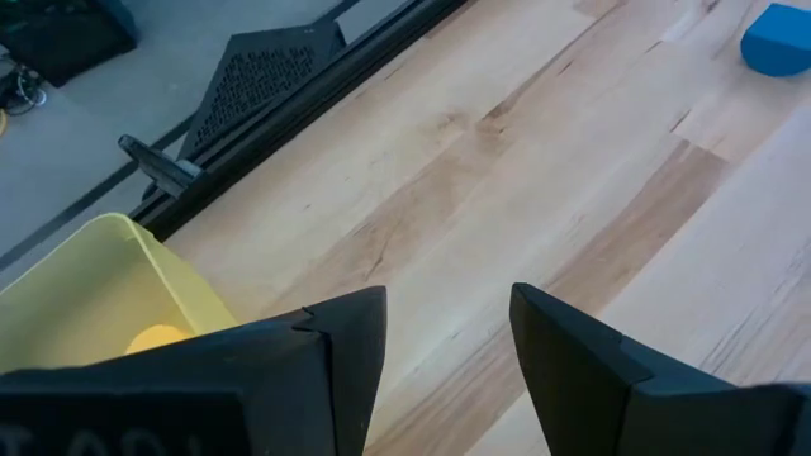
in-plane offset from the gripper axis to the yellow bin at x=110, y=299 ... Left 7.7 in, down 2.8 in.
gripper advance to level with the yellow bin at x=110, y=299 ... 5.0 in.
